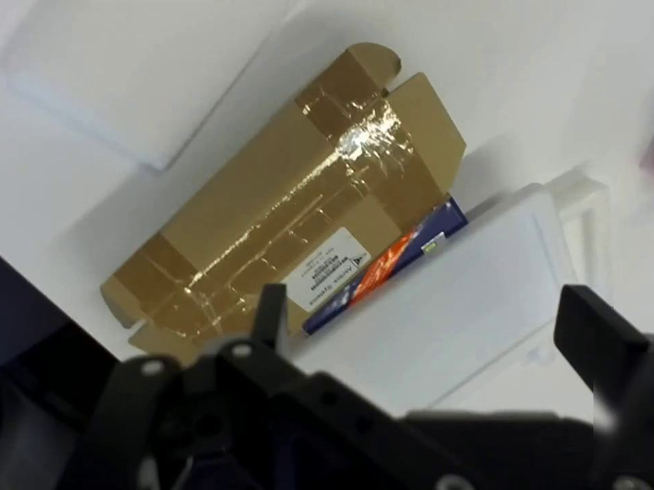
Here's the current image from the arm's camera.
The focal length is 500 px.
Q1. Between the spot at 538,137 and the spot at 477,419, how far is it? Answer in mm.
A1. 480mm.

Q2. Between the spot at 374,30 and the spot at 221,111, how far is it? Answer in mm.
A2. 140mm.

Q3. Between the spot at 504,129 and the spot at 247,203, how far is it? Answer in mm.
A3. 274mm.

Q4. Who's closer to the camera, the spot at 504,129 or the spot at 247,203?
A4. The spot at 247,203.

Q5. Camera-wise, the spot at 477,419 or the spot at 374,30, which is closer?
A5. The spot at 477,419.

